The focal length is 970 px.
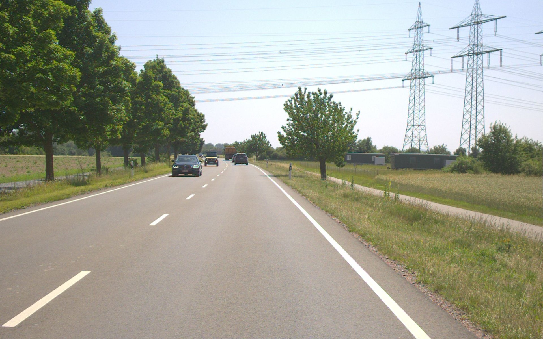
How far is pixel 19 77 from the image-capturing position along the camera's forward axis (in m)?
31.6

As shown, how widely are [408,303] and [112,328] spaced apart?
3.24m

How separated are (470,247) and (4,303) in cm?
984

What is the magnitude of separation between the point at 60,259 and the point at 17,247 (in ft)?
6.08

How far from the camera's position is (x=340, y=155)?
69.3 meters

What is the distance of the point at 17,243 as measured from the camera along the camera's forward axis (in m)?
16.1

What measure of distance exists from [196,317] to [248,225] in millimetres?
11739

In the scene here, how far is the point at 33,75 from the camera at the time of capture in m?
33.5

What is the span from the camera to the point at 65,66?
3336 centimetres

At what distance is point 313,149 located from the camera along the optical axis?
70718 millimetres

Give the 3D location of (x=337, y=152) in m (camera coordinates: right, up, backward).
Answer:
(4.82, 0.93, -68.75)

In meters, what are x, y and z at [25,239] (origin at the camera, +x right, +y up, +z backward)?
(-4.23, -1.27, -16.80)

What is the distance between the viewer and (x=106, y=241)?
16.8 meters

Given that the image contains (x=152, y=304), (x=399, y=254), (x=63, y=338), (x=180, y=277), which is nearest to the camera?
(x=63, y=338)

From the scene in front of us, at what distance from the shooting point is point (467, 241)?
18.0m

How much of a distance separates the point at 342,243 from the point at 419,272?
3845 mm

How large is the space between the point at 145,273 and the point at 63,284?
4.55 ft

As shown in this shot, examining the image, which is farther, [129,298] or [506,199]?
[506,199]

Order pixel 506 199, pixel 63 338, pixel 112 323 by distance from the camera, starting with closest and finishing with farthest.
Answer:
pixel 63 338 → pixel 112 323 → pixel 506 199

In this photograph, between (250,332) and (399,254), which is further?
(399,254)

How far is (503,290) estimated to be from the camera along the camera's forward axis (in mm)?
11049

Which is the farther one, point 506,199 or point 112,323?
point 506,199

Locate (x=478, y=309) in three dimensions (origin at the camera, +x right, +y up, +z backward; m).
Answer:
(2.08, -1.42, -9.65)
